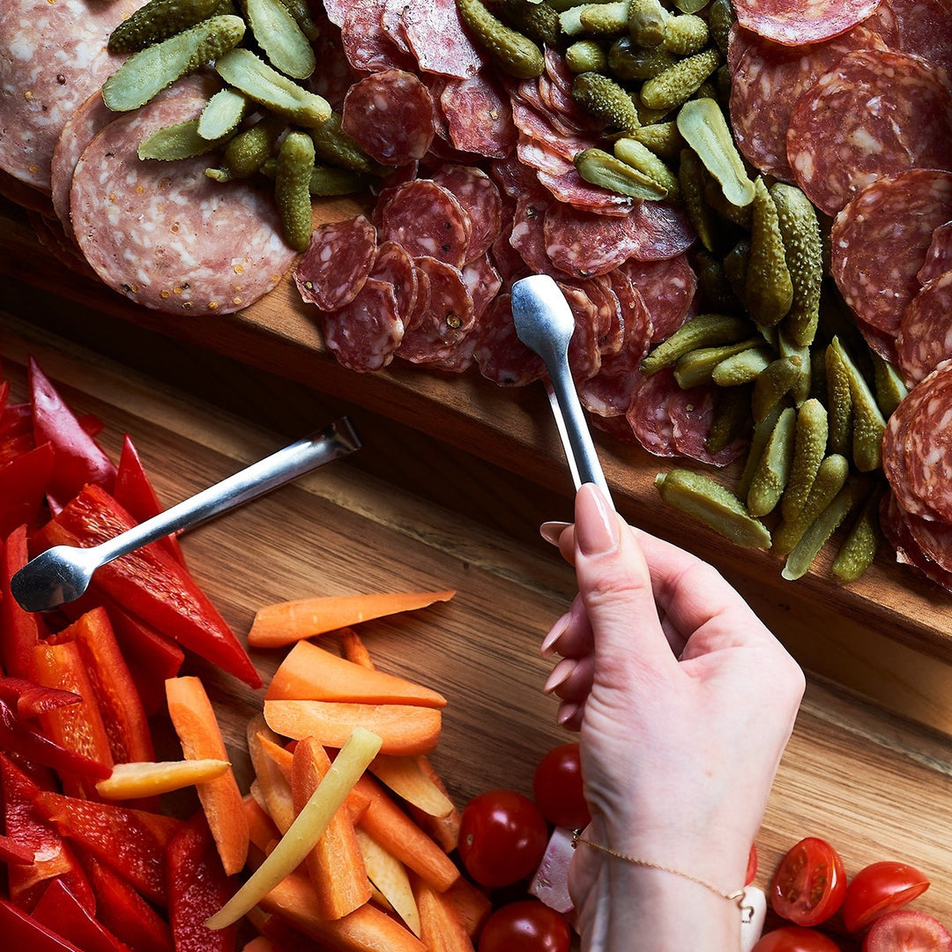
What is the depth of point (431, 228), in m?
0.728
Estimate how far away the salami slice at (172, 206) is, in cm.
73.3
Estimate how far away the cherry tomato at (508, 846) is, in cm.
73.9
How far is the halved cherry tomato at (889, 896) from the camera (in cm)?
74.1
